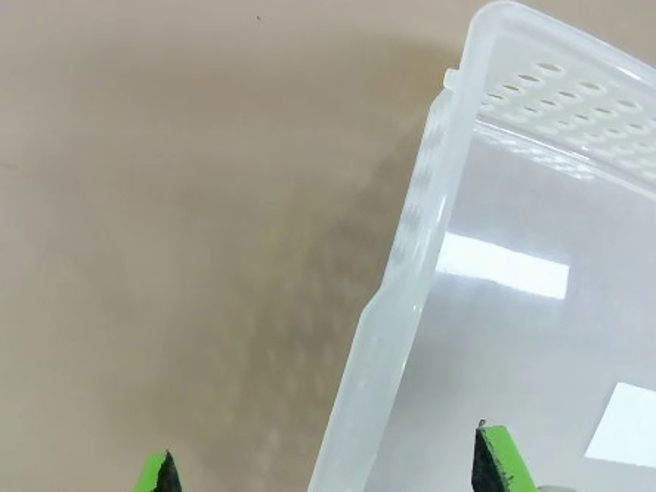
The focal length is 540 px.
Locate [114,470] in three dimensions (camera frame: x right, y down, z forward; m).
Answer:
(-0.084, 0.088, 0.186)

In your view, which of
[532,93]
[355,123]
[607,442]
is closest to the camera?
[532,93]

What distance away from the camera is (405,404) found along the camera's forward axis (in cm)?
19.6

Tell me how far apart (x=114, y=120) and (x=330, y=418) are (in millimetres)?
131

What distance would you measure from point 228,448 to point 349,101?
13.4 centimetres

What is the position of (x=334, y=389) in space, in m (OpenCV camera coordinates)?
(0.003, 0.053, 0.193)

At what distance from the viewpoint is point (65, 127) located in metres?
0.167

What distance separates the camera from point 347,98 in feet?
0.584

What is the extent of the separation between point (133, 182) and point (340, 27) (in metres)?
0.088

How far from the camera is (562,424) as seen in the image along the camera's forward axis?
0.681 feet

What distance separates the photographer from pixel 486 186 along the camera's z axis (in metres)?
0.188

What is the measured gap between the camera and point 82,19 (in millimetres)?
162

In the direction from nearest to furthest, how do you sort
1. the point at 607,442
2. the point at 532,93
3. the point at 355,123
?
the point at 532,93 → the point at 355,123 → the point at 607,442

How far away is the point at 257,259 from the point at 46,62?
0.339 ft

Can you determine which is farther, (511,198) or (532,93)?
(511,198)

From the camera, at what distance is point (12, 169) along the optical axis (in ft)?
0.546

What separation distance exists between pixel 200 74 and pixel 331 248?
7.5 cm

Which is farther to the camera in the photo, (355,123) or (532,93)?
(355,123)

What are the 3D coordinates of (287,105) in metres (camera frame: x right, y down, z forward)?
(-0.013, -0.047, 0.176)

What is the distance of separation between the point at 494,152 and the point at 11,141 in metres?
0.173

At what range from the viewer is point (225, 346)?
0.185 meters

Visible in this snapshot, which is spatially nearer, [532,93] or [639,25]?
[532,93]

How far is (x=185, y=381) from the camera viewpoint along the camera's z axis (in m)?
0.185
